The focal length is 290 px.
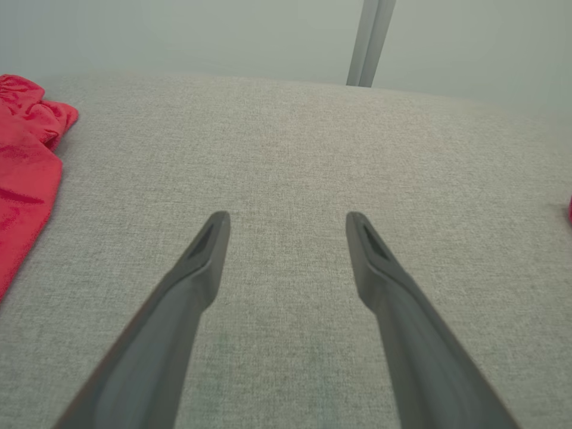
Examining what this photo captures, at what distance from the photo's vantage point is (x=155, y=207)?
7.58 inches

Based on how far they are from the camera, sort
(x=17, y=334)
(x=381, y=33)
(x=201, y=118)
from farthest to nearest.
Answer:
(x=381, y=33) > (x=201, y=118) > (x=17, y=334)

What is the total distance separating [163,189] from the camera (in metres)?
0.204

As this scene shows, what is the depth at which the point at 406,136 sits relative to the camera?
28.3cm

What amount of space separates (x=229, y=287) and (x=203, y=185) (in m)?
0.084

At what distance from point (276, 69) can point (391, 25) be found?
0.744 feet

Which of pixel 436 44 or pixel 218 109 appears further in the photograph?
pixel 436 44

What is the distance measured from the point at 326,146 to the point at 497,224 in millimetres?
144

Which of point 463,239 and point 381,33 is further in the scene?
point 381,33

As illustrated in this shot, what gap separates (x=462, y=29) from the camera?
532 mm

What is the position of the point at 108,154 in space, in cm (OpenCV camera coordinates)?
(-14.2, -4.8, 22.5)

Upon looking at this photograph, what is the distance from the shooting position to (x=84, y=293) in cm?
15.1

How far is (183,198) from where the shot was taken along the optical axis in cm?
20.1

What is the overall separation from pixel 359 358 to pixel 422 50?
2.006ft

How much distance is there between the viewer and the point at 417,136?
0.940 ft

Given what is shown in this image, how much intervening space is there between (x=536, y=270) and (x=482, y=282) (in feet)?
0.146

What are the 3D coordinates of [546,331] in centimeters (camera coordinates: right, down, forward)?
(14.6, 6.6, 16.3)

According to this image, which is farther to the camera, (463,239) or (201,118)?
(201,118)

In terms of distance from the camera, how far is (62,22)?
51.1 centimetres

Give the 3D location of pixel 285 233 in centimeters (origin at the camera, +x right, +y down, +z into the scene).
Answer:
(0.0, 1.3, 18.9)

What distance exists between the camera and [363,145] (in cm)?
26.5

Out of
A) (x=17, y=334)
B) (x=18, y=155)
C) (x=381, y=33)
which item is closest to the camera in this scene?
(x=17, y=334)

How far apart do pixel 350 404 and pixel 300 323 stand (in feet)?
0.137
